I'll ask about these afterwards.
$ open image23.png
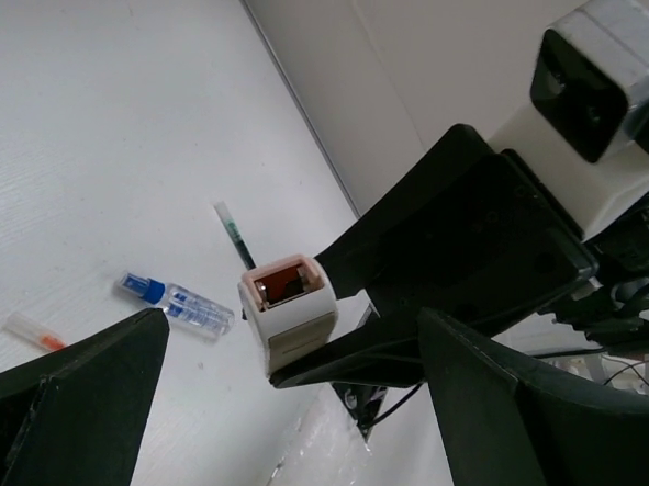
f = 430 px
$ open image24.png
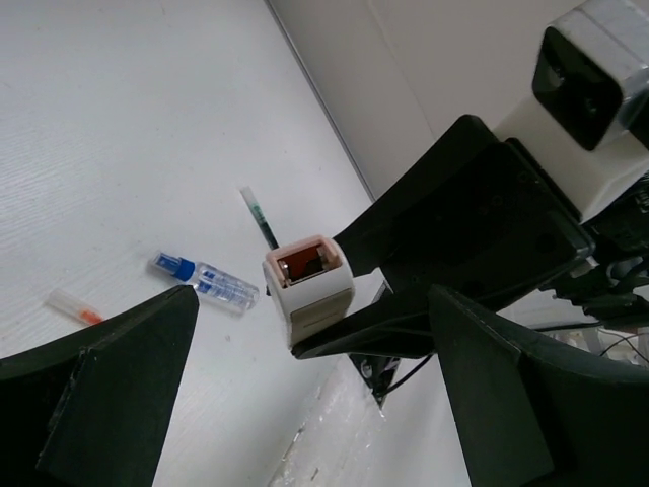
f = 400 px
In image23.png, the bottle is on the left.
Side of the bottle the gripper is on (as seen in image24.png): right
